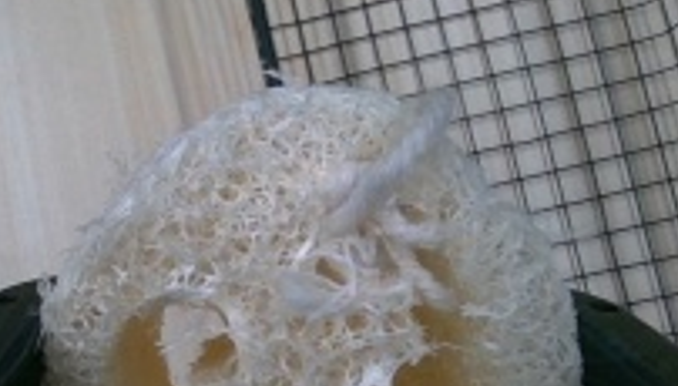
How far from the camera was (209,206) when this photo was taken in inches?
2.59

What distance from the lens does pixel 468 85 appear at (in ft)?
0.928

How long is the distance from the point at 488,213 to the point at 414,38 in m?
0.224

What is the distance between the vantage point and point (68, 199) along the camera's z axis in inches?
10.42

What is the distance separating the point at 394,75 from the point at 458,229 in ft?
0.719

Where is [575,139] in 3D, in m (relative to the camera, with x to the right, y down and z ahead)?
(0.083, -0.018, 0.282)

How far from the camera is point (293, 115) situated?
0.222 ft

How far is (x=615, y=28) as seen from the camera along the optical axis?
29.0 cm

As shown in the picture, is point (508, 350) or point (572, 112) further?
point (572, 112)

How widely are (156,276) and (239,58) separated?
0.728ft

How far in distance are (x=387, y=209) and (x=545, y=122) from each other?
0.227 metres

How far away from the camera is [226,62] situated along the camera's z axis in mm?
278

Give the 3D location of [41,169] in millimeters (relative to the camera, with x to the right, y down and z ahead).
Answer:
(-113, -10, 266)

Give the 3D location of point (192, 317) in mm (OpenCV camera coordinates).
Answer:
(-14, 12, 70)

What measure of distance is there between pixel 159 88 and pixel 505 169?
13.1 centimetres

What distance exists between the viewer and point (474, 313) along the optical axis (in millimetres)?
70

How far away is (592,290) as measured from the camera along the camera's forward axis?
27.3cm

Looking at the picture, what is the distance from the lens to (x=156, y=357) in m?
0.071

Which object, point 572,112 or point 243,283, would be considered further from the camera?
point 572,112

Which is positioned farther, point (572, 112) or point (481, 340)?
point (572, 112)

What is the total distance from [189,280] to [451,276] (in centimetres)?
2.4
